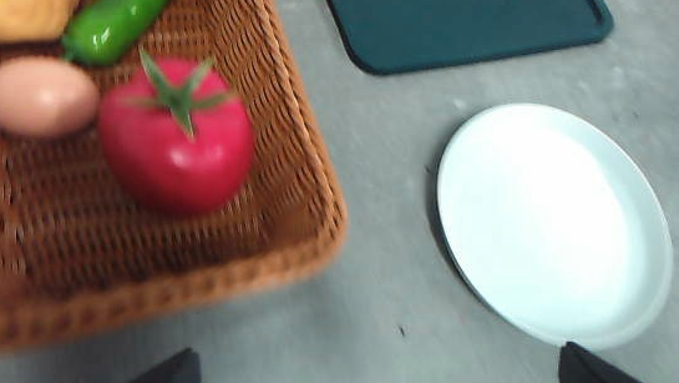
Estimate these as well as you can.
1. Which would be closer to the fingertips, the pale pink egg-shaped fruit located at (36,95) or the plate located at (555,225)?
The nearer one: the pale pink egg-shaped fruit.
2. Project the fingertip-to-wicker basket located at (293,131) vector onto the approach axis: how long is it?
I'd say 21.9 cm.
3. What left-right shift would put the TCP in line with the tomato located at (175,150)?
10.2 cm to the left, approximately.
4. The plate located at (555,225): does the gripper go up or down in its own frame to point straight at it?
In the gripper frame, pointing straight at the plate located at (555,225) requires the gripper to move down.
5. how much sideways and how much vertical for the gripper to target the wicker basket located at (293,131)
Jog 5.2 cm to the left and 0.8 cm up.
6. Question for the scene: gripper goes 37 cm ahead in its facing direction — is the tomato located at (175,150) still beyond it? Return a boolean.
false
